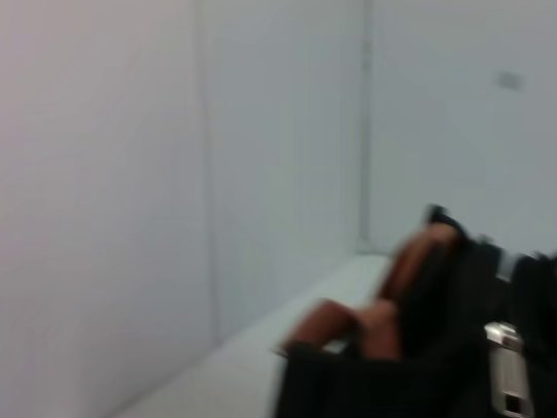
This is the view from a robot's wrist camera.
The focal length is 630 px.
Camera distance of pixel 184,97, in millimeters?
Roughly 574 mm from the viewpoint.
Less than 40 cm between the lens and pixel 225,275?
no
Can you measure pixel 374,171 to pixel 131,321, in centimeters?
It comes to 54.9 cm.
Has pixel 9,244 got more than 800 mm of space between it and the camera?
no
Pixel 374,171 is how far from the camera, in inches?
38.9 in.
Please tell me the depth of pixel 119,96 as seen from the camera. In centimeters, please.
Close to 50.2 cm.
